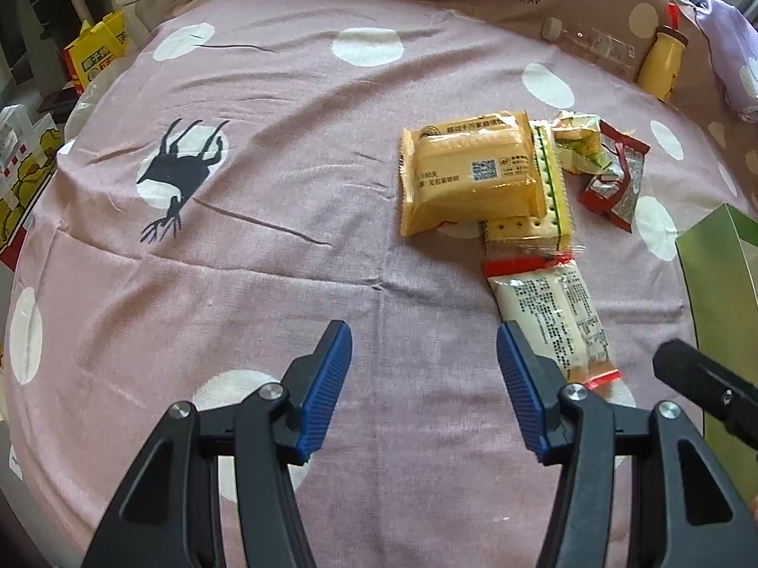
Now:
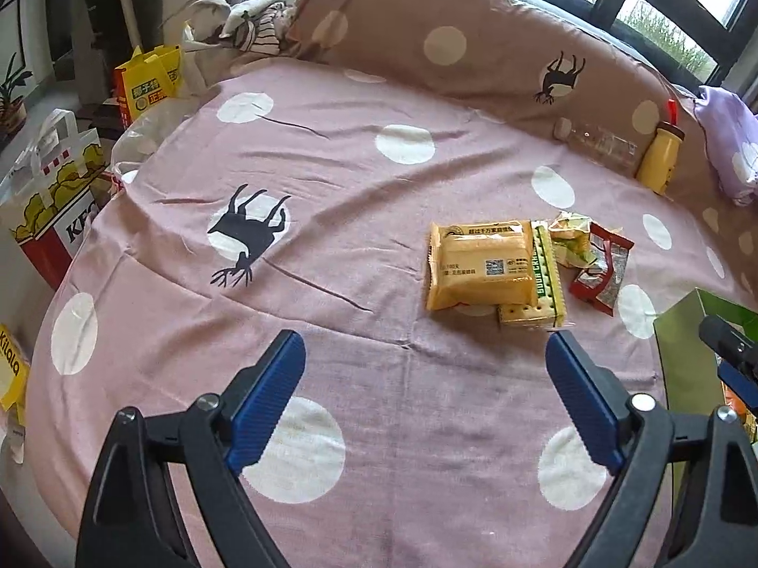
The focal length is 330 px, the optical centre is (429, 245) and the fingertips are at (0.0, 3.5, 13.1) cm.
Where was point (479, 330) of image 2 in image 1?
[472, 256]
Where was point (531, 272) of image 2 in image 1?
[534, 173]
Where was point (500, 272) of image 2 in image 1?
[492, 176]
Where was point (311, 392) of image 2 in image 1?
[261, 362]
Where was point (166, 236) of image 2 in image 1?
[93, 199]
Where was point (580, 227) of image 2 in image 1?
[588, 126]
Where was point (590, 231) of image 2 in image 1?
[600, 130]
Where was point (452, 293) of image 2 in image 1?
[432, 210]
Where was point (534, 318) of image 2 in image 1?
[531, 238]
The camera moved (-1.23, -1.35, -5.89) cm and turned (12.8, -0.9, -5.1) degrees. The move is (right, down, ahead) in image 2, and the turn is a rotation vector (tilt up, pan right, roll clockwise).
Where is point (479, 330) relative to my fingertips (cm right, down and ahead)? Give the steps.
In image 1: (472, 256)
Lens distortion: small
Without the rotation = (472, 256) rotated by (-12.8, 0.9, 5.1) degrees = (474, 336)
Parallax in y = 336 - 330 = 6 px, too small to triangulate
Depth: about 25.3 cm
Right of the camera: about 3.9 cm
Down from the camera: about 6.7 cm
Offset = (right, down, depth) - fingertips = (3.9, 6.7, 25.3) - (0.0, 3.5, 13.1) = (3.9, 3.2, 12.2) cm
Between the fingers? no
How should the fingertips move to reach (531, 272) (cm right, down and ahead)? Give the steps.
In image 1: (534, 173)
Lens distortion: too large to triangulate
Depth: about 24.6 cm
Right of the camera: about 7.9 cm
Down from the camera: about 2.1 cm
Offset = (right, down, depth) - fingertips = (7.9, 2.1, 24.6) - (0.0, 3.5, 13.1) = (7.9, -1.4, 11.5) cm
Between the fingers? no
